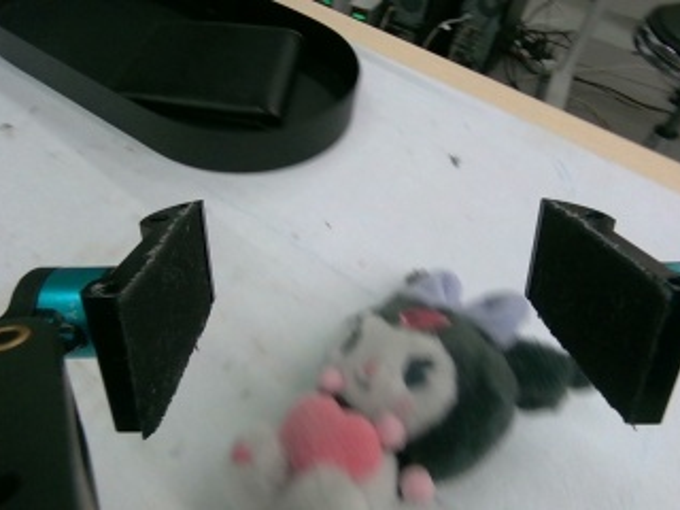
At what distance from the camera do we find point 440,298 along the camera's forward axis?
179 mm

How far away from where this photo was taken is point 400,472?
140mm

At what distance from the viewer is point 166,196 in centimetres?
25.0

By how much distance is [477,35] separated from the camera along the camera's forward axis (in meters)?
1.537

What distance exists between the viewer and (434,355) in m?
0.148

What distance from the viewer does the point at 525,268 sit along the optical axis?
25.0 cm

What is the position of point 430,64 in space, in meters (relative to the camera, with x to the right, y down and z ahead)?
(0.079, -0.167, 0.405)

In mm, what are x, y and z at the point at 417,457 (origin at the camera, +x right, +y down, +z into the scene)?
(24, 62, 141)

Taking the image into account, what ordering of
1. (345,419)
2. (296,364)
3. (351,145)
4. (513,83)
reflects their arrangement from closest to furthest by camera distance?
(345,419)
(296,364)
(351,145)
(513,83)

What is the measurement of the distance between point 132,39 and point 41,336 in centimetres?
34.8

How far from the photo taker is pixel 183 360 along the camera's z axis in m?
0.093

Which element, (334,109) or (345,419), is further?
(334,109)

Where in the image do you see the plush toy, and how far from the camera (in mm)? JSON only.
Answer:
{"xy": [394, 400], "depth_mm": 144}

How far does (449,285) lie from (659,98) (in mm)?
1999

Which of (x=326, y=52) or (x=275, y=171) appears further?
(x=326, y=52)

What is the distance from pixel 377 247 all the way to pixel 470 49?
61.32 inches

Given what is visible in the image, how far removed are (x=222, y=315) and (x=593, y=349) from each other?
0.157 m

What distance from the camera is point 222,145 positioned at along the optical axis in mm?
251
